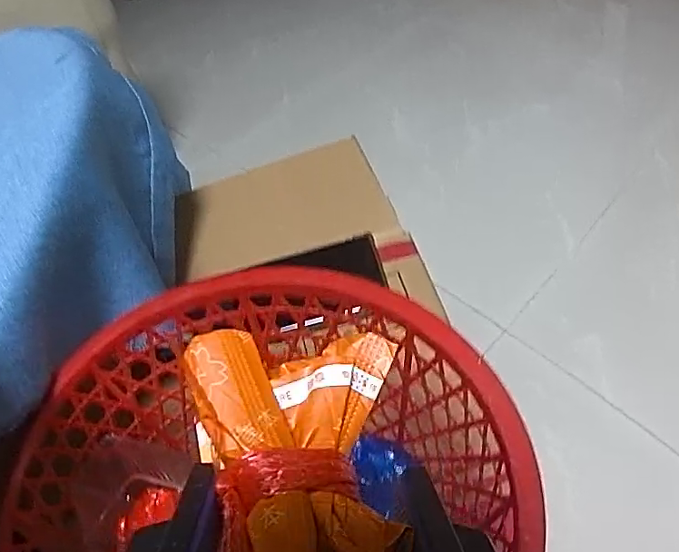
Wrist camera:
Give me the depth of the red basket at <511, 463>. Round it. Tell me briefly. Roughly 19 centimetres from the viewpoint.
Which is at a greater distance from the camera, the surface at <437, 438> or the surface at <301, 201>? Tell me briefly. The surface at <301, 201>.
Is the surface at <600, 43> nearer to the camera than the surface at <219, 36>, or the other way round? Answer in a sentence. The surface at <600, 43> is closer to the camera.
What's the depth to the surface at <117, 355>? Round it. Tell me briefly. Maybe 27 centimetres.
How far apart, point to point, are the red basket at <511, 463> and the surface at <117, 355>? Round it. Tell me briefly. ~19 centimetres
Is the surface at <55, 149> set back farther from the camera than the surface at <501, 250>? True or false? False.
